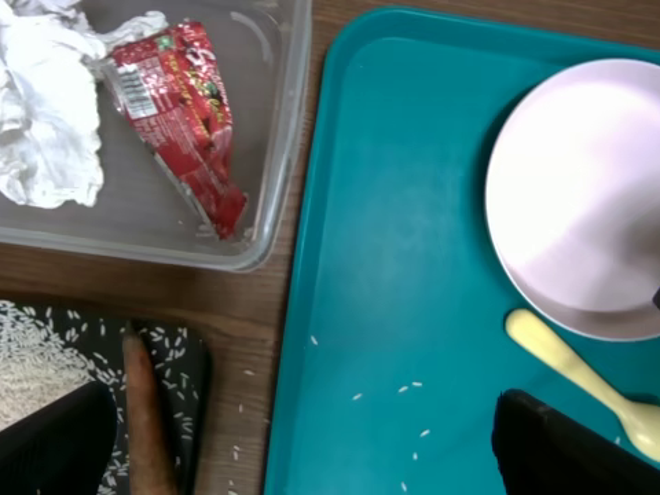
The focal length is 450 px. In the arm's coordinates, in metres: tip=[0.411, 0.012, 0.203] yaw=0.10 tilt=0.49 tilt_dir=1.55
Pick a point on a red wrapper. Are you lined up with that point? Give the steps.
Red wrapper: at (172, 102)
Spot straight below the gripper: (284, 310)
Gap right in the image ≈ -0.072 m
Gap up in the image ≈ 0.130 m
Image right, in the arm's axes = (cos(yaw), sin(yaw)) = (cos(0.10), sin(0.10)) = (0.995, 0.100)
Image up, in the arm's axes = (-sin(yaw), cos(yaw)) = (-0.100, 0.995)
Move = gap right * image right + gap up * image up = -0.072 * (0.995, 0.100) + 0.130 * (-0.100, 0.995) = (-0.085, 0.122) m
Target = tip + move = (0.411, 0.012) + (-0.085, 0.122) = (0.326, 0.134) m
Length of the move = sqrt((-0.085)^2 + 0.122^2) = 0.149 m
Lined up (within 0.02 m)? 0.149 >= 0.02, so no
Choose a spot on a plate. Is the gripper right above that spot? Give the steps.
Plate: at (615, 180)
Spot straight below the gripper: (284, 310)
Gap right in the image ≈ 0.231 m
Gap up in the image ≈ 0.091 m
Image right, in the arm's axes = (cos(yaw), sin(yaw)) = (cos(0.10), sin(0.10)) = (0.995, 0.100)
Image up, in the arm's axes = (-sin(yaw), cos(yaw)) = (-0.100, 0.995)
Move = gap right * image right + gap up * image up = 0.231 * (0.995, 0.100) + 0.091 * (-0.100, 0.995) = (0.221, 0.114) m
Target = tip + move = (0.411, 0.012) + (0.221, 0.114) = (0.632, 0.126) m
Length of the move = sqrt(0.221^2 + 0.114^2) = 0.249 m
Lined up (within 0.02 m)? 0.249 >= 0.02, so no
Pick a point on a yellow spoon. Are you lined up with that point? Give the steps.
Yellow spoon: at (655, 432)
Spot straight below the gripper: (284, 310)
Gap right in the image ≈ 0.254 m
Gap up in the image ≈ -0.083 m
Image right, in the arm's axes = (cos(yaw), sin(yaw)) = (cos(0.10), sin(0.10)) = (0.995, 0.100)
Image up, in the arm's axes = (-sin(yaw), cos(yaw)) = (-0.100, 0.995)
Move = gap right * image right + gap up * image up = 0.254 * (0.995, 0.100) + (-0.083) * (-0.100, 0.995) = (0.261, -0.057) m
Target = tip + move = (0.411, 0.012) + (0.261, -0.057) = (0.672, -0.045) m
Length of the move = sqrt(0.261^2 + (-0.057)^2) = 0.267 m
Lined up (within 0.02 m)? 0.267 >= 0.02, so no
